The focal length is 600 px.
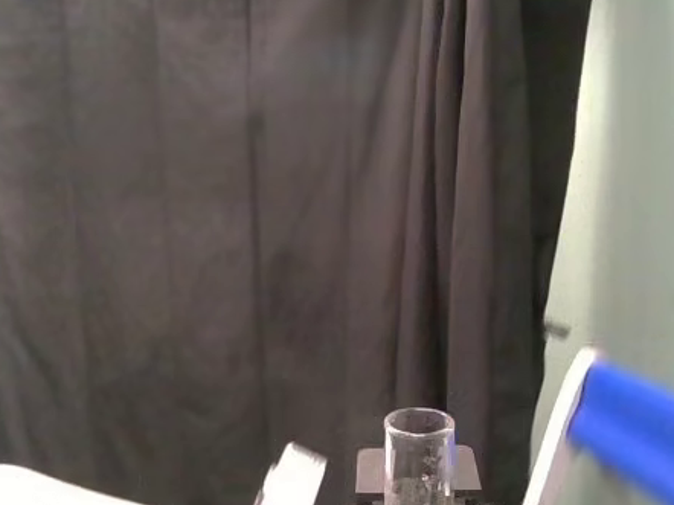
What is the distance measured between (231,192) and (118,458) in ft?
1.982

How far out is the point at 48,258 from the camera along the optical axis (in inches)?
49.27

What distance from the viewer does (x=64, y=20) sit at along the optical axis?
121.1cm

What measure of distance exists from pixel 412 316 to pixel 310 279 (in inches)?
10.60

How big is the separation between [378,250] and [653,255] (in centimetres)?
48.4

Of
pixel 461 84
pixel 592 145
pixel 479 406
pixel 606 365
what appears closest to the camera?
pixel 606 365

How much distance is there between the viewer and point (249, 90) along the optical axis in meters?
1.191

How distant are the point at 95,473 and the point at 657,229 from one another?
3.950 ft

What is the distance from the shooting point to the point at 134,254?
1.241m

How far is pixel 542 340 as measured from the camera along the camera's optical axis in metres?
1.088

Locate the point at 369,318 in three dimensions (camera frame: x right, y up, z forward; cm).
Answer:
(6.4, -12.5, 114.3)

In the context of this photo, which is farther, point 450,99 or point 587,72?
point 587,72

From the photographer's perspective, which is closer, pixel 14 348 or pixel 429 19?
pixel 429 19

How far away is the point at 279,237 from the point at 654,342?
0.717 meters

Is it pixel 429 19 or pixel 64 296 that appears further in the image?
pixel 64 296

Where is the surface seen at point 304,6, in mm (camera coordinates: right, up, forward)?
(-62, 475, 1166)

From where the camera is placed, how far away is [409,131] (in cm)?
109.8

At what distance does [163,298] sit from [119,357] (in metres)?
0.157

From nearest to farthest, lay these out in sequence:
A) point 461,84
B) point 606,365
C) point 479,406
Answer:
point 606,365 → point 479,406 → point 461,84

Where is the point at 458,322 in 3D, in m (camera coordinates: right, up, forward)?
(0.185, -0.107, 0.903)

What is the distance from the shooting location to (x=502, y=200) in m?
0.894

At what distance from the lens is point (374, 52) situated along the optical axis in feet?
3.813

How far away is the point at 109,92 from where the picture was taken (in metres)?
1.217
